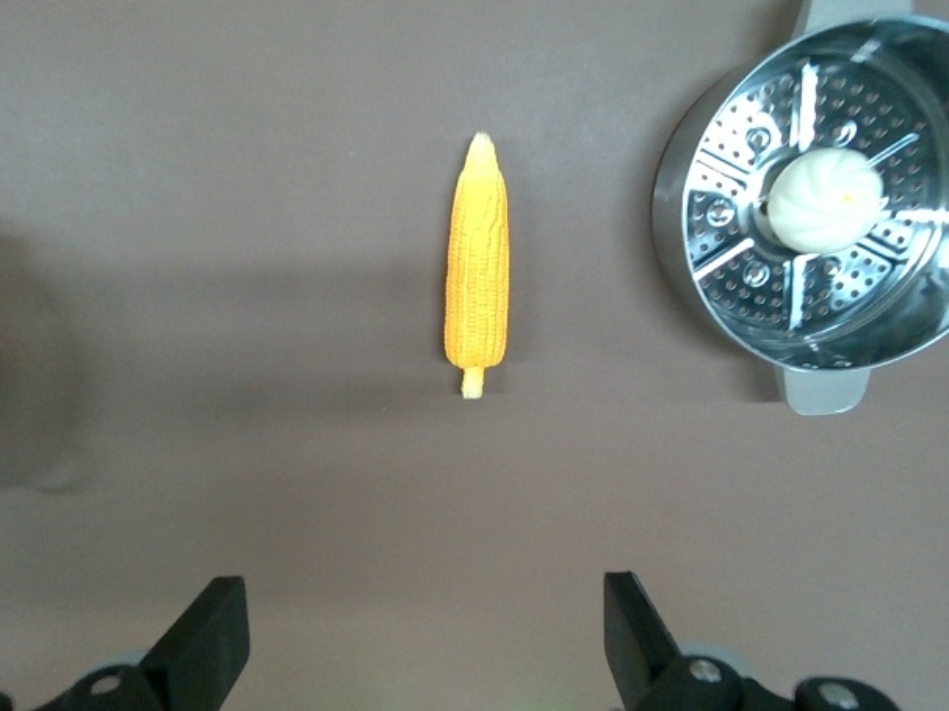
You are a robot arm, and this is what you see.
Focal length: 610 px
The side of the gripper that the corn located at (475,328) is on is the right.
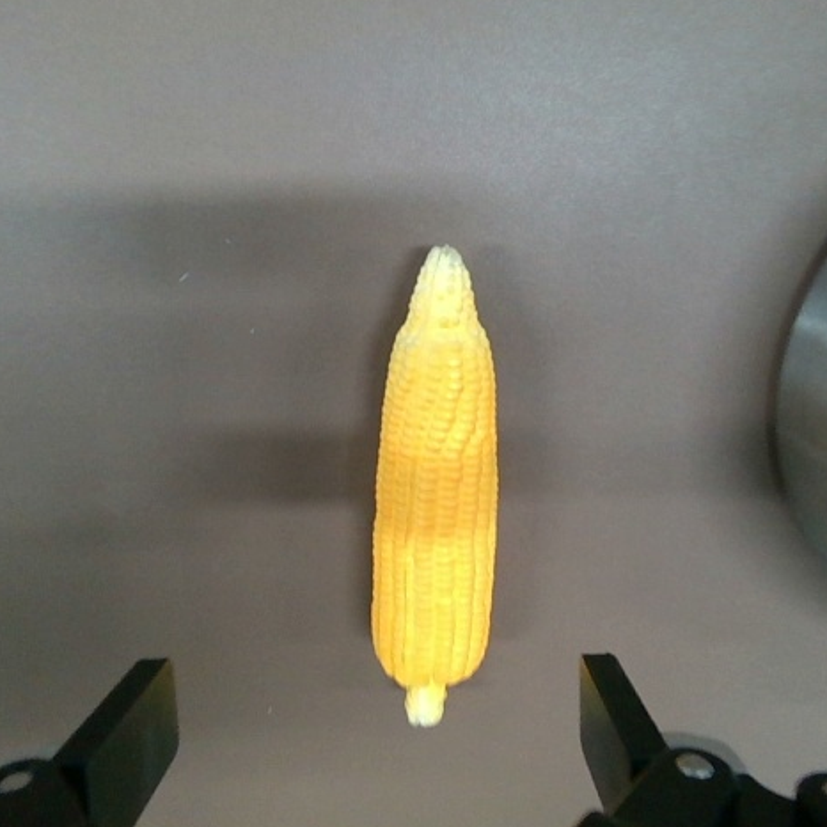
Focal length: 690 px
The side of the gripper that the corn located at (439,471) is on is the right.
